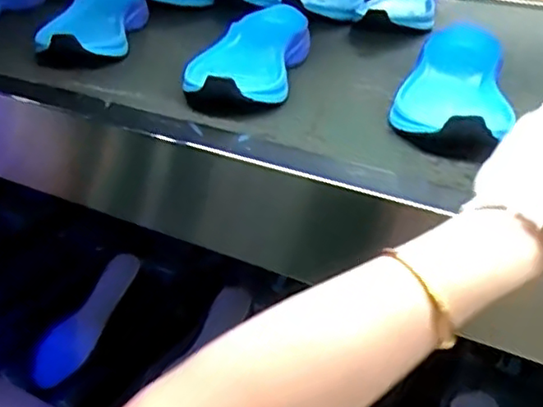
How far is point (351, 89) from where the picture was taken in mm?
694

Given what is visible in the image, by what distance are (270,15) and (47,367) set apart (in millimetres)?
575

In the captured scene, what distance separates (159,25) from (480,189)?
59.1 cm

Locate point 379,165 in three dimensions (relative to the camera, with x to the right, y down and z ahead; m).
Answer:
(0.084, -0.030, 0.520)

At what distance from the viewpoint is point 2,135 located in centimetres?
103.4

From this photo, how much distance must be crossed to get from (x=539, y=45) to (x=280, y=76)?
40.2 centimetres

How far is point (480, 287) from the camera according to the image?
0.339 meters

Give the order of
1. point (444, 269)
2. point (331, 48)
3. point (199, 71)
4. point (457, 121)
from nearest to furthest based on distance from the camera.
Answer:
point (444, 269), point (457, 121), point (199, 71), point (331, 48)

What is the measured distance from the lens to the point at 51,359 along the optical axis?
90.2cm

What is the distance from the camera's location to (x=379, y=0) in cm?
98.3

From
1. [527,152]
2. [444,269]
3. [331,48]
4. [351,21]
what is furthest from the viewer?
[351,21]

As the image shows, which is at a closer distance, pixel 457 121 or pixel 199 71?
pixel 457 121

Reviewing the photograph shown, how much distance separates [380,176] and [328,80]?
0.248m

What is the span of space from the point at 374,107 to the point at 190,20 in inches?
15.86

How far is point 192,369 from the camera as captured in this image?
0.295m

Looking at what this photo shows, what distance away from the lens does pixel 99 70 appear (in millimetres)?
696

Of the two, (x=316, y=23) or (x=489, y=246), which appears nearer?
(x=489, y=246)

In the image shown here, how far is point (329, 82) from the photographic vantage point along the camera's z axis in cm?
70.6

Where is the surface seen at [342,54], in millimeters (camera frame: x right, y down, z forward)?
(85, -181, 809)

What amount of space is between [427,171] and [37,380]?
0.646 metres

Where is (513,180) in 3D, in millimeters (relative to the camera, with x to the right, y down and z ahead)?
(141, -13, 397)

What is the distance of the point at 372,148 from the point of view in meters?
0.551

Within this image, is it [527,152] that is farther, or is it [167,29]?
[167,29]
